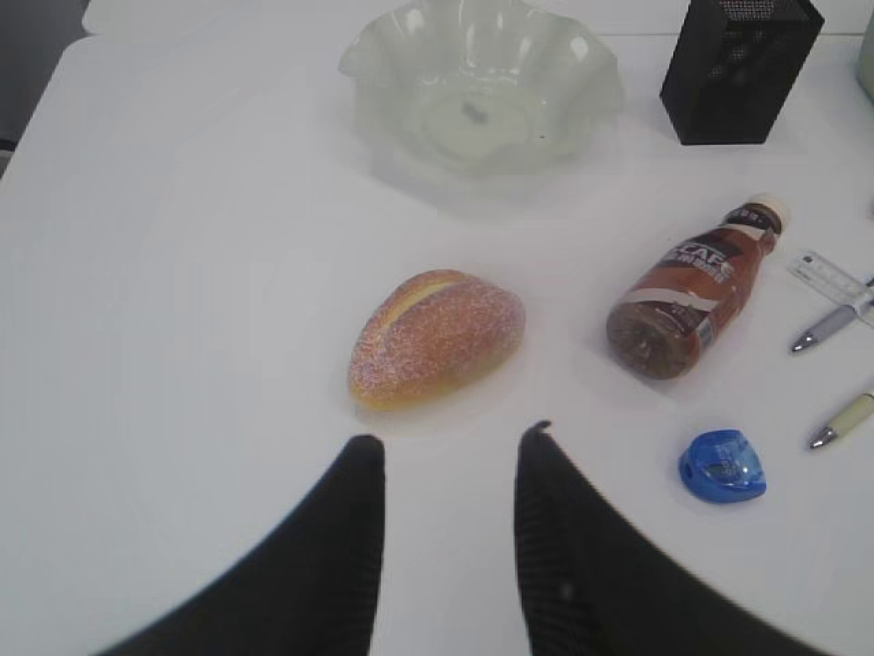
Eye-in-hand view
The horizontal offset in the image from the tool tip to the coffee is 14.4 cm to the right.
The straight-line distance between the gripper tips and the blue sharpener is 29.1 cm.
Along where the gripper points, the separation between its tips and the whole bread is 22.4 cm.
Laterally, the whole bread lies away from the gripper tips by 0.6 cm to the left.
